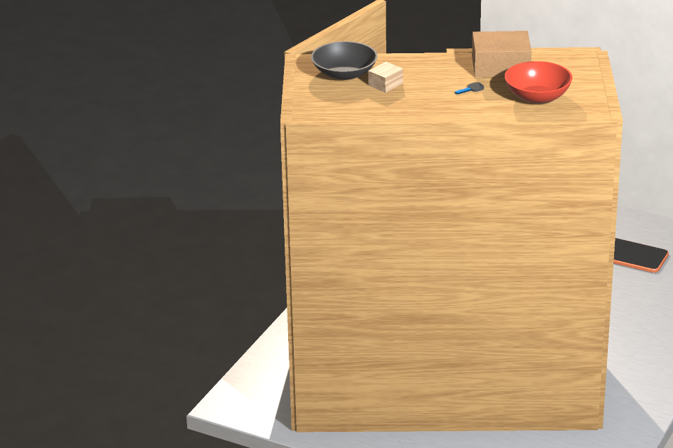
**Question:** Camera distance of point x=291, y=100? In metres, please.
**Answer:** 3.02 m

**Question:** Which one is closer to the lens, point x=600, y=10 or the key at x=472, y=87, in this image?
**Answer:** The key at x=472, y=87

**Question:** Report the depth value at the bowl at x=538, y=81. In metres, please.
**Answer:** 3.04 m

